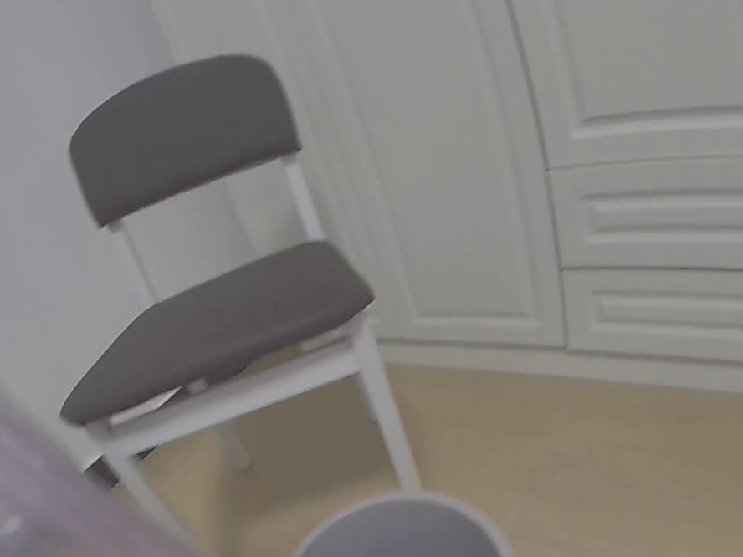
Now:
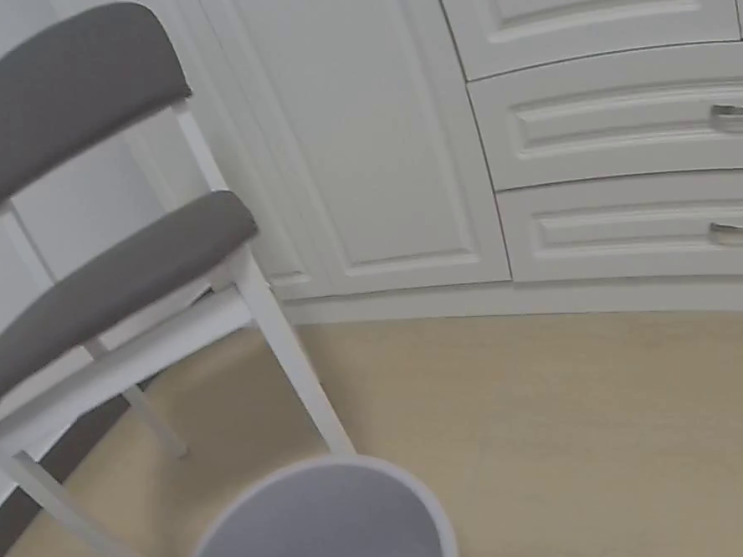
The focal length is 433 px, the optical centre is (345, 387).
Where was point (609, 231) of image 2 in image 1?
[659, 313]
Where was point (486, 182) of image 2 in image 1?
[554, 259]
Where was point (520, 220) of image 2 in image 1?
[580, 295]
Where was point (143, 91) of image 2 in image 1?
[258, 140]
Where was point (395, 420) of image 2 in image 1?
[449, 463]
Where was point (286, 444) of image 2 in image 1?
[352, 473]
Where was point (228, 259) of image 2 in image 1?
[352, 319]
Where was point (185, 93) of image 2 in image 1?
[295, 147]
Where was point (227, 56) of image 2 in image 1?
[330, 112]
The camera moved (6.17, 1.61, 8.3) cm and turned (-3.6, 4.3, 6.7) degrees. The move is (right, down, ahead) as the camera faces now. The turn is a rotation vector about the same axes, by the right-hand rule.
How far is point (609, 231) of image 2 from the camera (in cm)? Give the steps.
In image 1: (659, 313)
Lens distortion: too large to triangulate
Depth: about 62.0 cm
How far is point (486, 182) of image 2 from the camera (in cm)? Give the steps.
In image 1: (554, 259)
Lens distortion: too large to triangulate
Depth: about 66.1 cm
